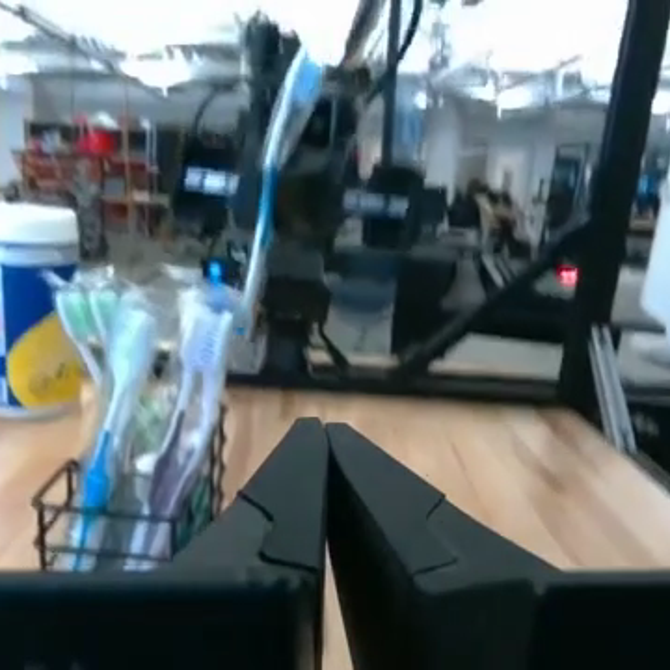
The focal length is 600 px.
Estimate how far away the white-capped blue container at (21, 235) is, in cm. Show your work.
Physical span: about 23.6 cm
Edges: (20, 204), (29, 418)
Span in pixels = sqrt((29 - 20)^2 + (418 - 204)^2) = 214 px
Depth = focal length * physical span / span in pixels = 600 * 23.6 / 214 = 66.2 cm
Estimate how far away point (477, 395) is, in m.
0.837
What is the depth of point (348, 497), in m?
0.082
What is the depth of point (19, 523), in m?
0.487
